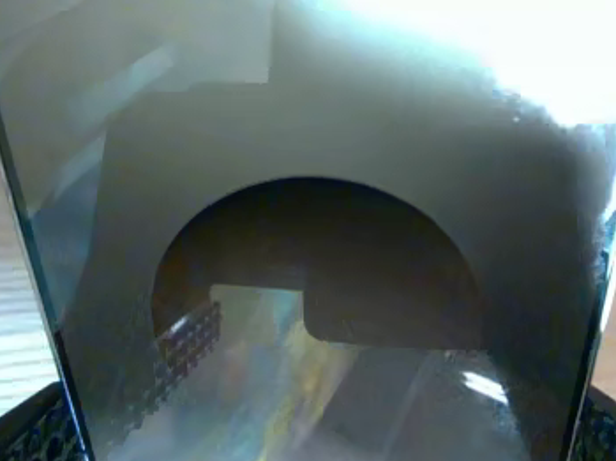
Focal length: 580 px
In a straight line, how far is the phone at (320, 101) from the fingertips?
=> ~5.4 centimeters
